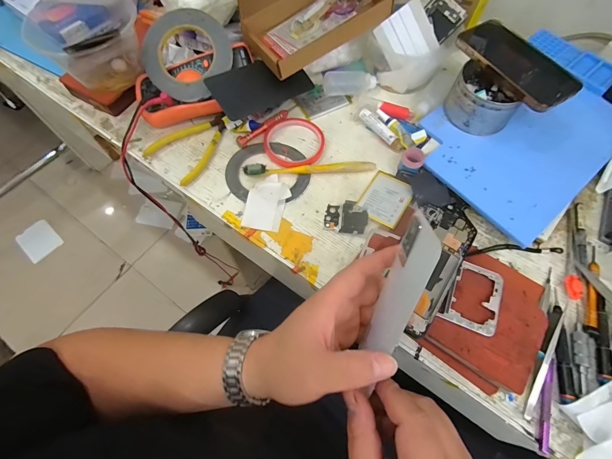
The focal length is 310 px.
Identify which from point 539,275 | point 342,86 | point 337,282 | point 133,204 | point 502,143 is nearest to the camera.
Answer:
point 337,282

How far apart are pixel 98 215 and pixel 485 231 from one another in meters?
1.436

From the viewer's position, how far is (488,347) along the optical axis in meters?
0.328

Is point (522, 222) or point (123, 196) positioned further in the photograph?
point (123, 196)

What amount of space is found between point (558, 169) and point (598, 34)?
40.3 cm

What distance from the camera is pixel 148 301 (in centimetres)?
123.7

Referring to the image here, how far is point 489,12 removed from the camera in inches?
26.15

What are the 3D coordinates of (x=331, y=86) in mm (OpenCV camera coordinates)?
(41, -231, 508)

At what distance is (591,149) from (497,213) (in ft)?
0.628

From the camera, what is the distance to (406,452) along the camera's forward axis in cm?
19.8

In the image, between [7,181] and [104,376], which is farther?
[7,181]

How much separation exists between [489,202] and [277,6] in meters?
0.422

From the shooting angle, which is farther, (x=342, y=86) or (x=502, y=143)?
(x=342, y=86)

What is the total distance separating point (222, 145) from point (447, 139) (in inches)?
13.19

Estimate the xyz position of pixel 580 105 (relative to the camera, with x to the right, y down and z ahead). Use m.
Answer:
(0.425, -0.192, 0.487)

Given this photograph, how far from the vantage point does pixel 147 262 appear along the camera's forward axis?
124.7cm

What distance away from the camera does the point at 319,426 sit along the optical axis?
12.37 inches

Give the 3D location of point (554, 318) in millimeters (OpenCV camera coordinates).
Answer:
(285, 102, 360)

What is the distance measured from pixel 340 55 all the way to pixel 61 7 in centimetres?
47.6

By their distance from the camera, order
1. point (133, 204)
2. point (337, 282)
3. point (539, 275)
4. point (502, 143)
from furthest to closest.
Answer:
point (133, 204) → point (502, 143) → point (539, 275) → point (337, 282)

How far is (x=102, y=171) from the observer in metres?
1.392

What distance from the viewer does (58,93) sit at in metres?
0.531

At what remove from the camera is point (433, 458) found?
0.629 feet
